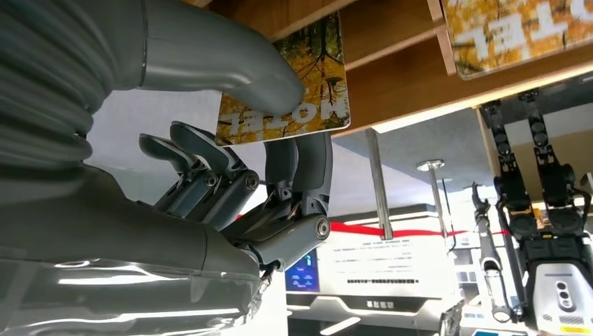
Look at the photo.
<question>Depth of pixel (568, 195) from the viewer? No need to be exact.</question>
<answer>1.54m.</answer>
